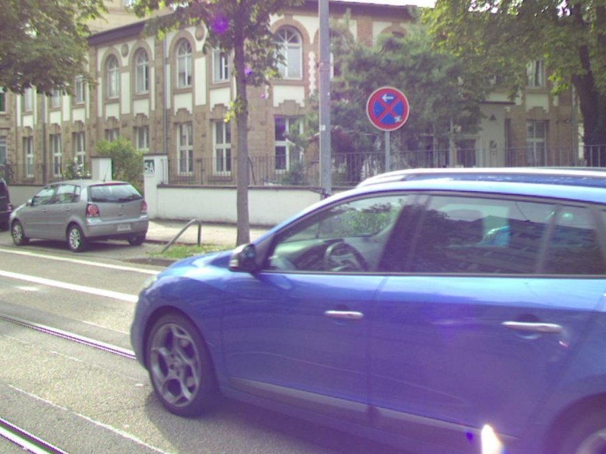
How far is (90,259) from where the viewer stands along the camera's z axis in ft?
44.7

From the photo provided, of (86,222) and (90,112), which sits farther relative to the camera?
(90,112)

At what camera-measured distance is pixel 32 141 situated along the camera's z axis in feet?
126

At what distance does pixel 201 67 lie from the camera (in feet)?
91.9

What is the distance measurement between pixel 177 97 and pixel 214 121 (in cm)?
256

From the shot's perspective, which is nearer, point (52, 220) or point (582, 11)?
point (52, 220)

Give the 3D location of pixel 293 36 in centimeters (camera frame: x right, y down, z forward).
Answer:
(-38, -740, 2688)

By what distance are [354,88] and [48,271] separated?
40.3ft

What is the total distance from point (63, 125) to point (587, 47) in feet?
84.2

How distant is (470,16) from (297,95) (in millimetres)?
8534

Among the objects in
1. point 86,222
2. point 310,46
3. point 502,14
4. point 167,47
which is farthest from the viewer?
point 167,47

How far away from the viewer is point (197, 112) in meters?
28.3

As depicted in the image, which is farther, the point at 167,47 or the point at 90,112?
the point at 90,112

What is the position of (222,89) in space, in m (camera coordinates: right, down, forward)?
(-3.21, -5.39, 27.25)

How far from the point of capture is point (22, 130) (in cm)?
3896

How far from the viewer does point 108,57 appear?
32652 mm

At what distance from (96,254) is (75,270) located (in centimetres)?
252

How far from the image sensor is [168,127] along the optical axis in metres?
29.7

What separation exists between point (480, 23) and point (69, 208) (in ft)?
53.9

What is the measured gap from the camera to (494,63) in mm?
20681

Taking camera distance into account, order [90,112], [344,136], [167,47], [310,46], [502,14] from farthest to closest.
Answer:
[90,112] > [167,47] > [310,46] > [502,14] > [344,136]

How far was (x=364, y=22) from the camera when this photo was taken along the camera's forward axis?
27.4 meters

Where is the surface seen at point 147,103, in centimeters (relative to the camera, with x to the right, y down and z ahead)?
(-702, -541, 3073)
